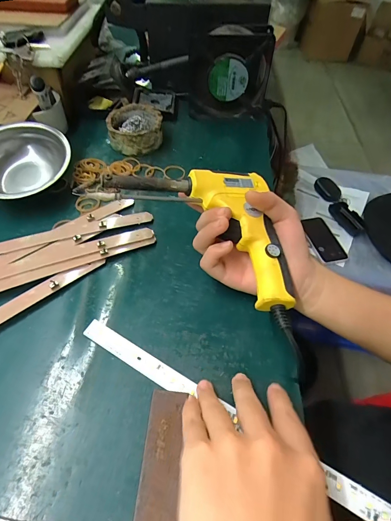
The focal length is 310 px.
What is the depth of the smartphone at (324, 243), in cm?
80.8
